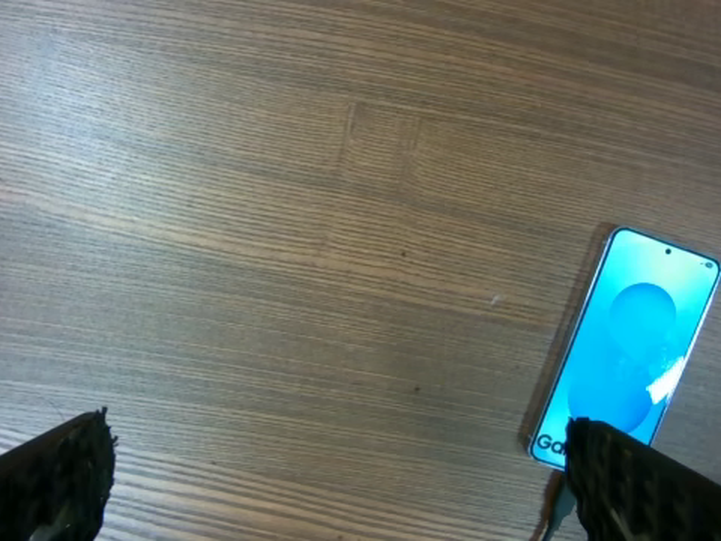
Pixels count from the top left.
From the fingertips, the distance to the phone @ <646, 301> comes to 25.5 cm.
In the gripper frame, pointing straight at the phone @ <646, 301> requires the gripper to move down.
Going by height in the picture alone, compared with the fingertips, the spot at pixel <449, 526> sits lower.
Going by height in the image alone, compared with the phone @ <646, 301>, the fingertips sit lower.
